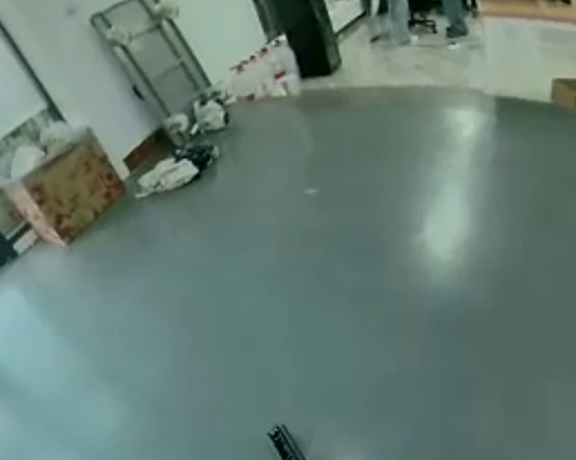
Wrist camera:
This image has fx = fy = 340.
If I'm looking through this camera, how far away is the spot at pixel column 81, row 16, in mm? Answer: 1856 mm.
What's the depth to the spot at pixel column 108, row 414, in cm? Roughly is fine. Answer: 81 cm.
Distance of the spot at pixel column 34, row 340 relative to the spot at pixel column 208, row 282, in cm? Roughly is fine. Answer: 83 cm.
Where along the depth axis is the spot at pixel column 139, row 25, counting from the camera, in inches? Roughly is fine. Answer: 86 in.
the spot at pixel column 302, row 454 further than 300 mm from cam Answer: Yes.
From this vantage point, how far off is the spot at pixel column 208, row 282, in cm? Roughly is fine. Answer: 122 cm.
